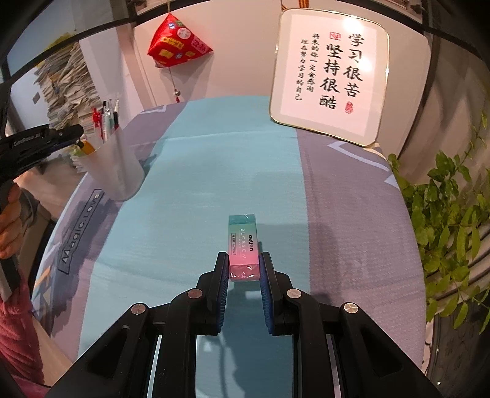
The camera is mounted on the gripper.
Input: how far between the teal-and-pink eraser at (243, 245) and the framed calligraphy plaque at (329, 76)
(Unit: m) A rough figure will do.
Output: Around 0.29 m.
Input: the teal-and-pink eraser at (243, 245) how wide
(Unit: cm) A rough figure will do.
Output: Around 2 cm across.
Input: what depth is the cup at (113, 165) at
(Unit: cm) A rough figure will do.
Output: Approximately 20 cm.
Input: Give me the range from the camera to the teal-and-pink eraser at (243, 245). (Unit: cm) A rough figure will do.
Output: 13 cm or so.
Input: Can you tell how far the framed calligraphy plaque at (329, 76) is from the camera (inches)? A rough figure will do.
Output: Estimated at 9 in.
